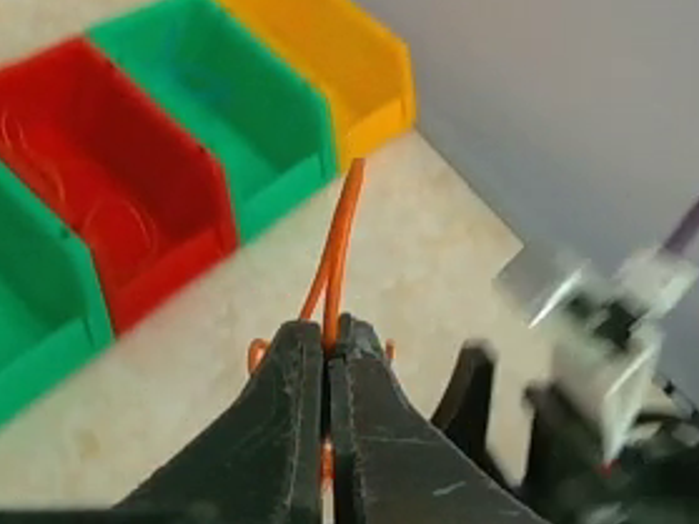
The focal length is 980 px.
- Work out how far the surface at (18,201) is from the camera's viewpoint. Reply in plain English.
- The camera's distance to the surface at (18,201) comes out to 0.563 m.
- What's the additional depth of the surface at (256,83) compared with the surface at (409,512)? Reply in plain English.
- From the viewpoint, the surface at (256,83) is farther than the surface at (409,512) by approximately 0.666 m.
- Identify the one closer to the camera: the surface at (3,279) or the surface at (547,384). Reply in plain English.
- When the surface at (3,279) and the surface at (547,384) are compared by distance to the camera, the closer is the surface at (547,384).
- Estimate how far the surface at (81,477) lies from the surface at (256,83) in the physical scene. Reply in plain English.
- Going straight from the surface at (256,83) to the surface at (81,477) covers 0.327 m.
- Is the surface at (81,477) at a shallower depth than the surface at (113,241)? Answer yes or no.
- yes
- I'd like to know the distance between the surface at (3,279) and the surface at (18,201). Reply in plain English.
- The real-world distance between the surface at (3,279) and the surface at (18,201) is approximately 0.069 m.
